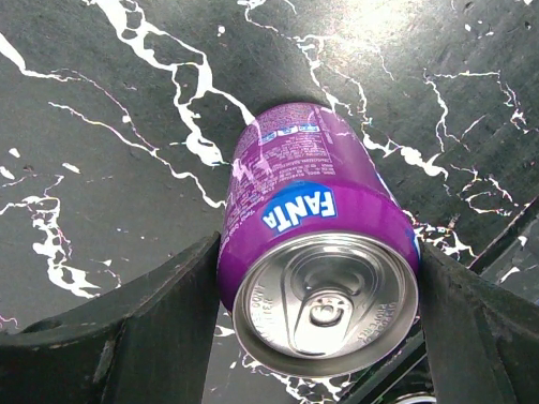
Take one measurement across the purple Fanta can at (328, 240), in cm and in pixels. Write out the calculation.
True span ≈ 5.8 cm
Opposite edges: (222, 235), (417, 245)
Apparent span = √((417 − 222)² + (245 − 235)²) = 195 px
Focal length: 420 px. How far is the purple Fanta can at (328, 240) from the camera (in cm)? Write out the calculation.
Distance from the camera = focal length × true span ÷ apparent span = 420 × 5.8 ÷ 195 = 12.5 cm
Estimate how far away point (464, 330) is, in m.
0.09
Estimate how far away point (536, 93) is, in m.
0.23
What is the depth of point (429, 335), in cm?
12.2
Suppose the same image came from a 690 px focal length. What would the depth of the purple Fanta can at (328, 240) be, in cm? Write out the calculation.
Distance from the camera = focal length × true span ÷ apparent span = 690 × 5.8 ÷ 195 = 20.5 cm
